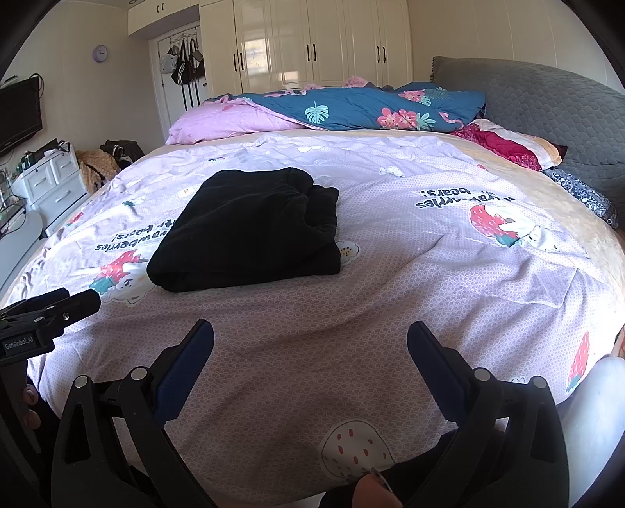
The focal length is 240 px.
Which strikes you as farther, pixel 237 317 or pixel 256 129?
pixel 256 129

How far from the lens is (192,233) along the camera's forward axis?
0.233m

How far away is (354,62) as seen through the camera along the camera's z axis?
2.007m

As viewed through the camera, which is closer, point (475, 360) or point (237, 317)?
point (475, 360)

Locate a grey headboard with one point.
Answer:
[547, 110]

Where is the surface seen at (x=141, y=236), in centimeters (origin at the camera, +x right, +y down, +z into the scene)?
(-30.2, -3.6, 35.1)

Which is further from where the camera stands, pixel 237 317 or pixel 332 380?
pixel 237 317

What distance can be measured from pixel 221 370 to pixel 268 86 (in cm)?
284.5

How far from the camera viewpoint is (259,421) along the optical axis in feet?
0.414

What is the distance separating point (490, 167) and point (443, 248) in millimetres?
583

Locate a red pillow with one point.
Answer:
(504, 149)

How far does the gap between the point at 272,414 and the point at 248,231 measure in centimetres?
16.1

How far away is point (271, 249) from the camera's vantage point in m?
0.219

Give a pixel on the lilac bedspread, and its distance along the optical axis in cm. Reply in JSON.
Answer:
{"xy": [410, 274], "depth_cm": 19.4}

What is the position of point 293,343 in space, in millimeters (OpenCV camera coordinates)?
(-13, 63, 168)

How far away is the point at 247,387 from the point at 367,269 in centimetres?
14.8

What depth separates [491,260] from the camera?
210mm

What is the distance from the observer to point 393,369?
14.5 cm

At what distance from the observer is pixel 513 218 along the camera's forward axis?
30.0 centimetres

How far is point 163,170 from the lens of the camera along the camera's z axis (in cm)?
63.0

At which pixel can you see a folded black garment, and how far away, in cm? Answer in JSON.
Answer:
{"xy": [250, 233], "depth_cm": 22.3}
